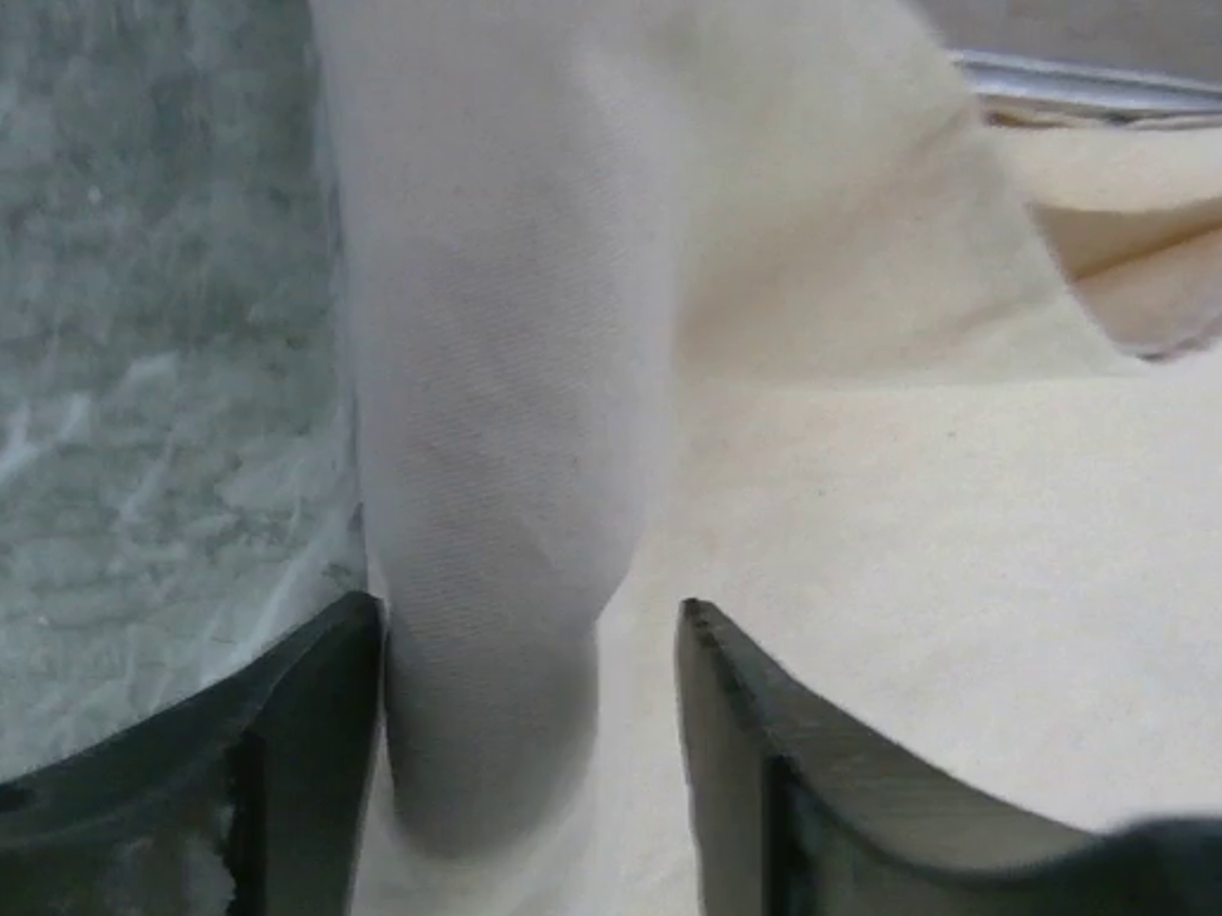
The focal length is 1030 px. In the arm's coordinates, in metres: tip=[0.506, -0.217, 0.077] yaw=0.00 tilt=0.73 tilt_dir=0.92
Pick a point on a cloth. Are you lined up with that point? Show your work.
Cloth: at (1073, 411)
Going straight down, the gripper lands at: (529, 615)
Offset right in the image ≈ 0.150 m
Offset up in the image ≈ 0.010 m
Image right, in the arm's axes = (cos(yaw), sin(yaw)) = (cos(0.00), sin(0.00)) = (1.000, 0.000)
Image up, in the arm's axes = (-sin(yaw), cos(yaw)) = (0.000, 1.000)
Move = offset right × image right + offset up × image up = 0.150 × (1.000, 0.000) + 0.010 × (0.000, 1.000) = (0.150, 0.010) m
New position = tip + move = (0.506, -0.217) + (0.150, 0.010) = (0.656, -0.207) m
Distance to move = √(0.150² + 0.010²) = 0.150 m
Lined up (within 0.02 m)? 0.150 ≥ 0.02, so no
